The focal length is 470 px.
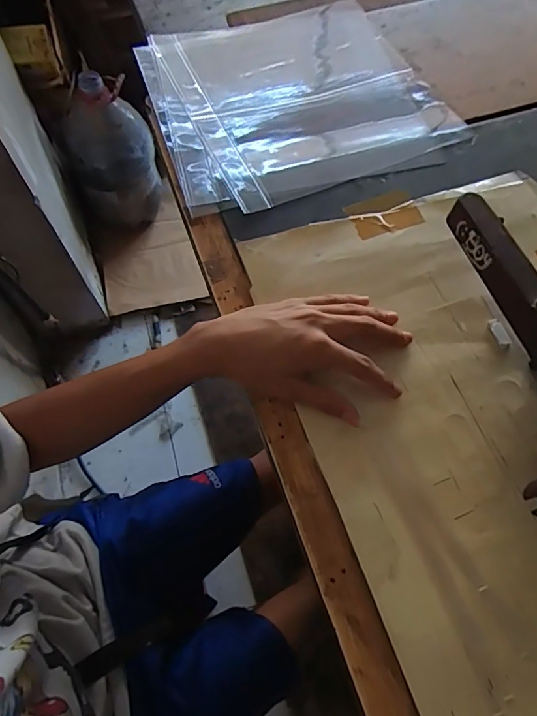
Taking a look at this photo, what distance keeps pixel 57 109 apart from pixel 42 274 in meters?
0.474

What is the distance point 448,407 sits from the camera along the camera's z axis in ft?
1.276

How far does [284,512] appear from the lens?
1.095 meters

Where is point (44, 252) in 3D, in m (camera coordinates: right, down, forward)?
(-0.514, -0.240, 1.064)

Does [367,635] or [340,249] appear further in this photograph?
[340,249]

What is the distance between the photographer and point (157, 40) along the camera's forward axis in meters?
0.566

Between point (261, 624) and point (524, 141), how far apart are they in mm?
660

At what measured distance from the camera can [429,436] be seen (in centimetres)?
37.8

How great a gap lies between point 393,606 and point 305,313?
22.3 centimetres

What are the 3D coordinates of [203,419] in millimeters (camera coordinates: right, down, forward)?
(-178, 169, 1282)

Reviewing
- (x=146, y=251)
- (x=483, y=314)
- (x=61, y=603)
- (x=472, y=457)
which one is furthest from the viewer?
(x=146, y=251)

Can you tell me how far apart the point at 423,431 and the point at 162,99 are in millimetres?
458

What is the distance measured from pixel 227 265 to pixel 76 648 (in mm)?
397

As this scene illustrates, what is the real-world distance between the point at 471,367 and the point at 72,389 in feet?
1.154

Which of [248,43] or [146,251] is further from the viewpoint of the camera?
[146,251]

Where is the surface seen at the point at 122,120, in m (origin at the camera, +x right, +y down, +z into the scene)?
(-0.382, -0.620, 1.216)

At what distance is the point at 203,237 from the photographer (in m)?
0.459

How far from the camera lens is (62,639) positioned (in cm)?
44.7

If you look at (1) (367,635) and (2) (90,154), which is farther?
(2) (90,154)

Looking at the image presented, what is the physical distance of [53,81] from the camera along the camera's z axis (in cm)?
116.0

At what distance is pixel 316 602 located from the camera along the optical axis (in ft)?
2.042

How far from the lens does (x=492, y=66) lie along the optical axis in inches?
22.10

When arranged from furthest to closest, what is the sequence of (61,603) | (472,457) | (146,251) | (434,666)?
(146,251) → (61,603) → (472,457) → (434,666)
